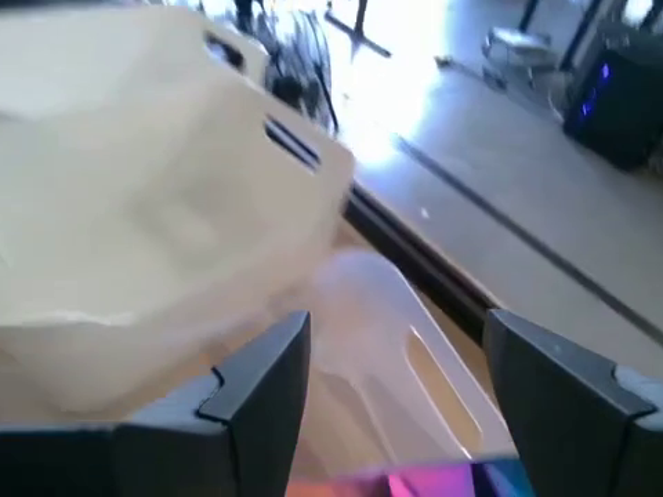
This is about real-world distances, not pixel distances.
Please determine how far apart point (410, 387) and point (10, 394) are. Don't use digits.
Twenty centimetres.
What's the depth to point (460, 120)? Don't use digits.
Two hundred forty-one centimetres.
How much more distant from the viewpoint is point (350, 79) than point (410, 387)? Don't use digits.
Two hundred thirty-two centimetres.
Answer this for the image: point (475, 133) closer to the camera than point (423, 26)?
Yes.
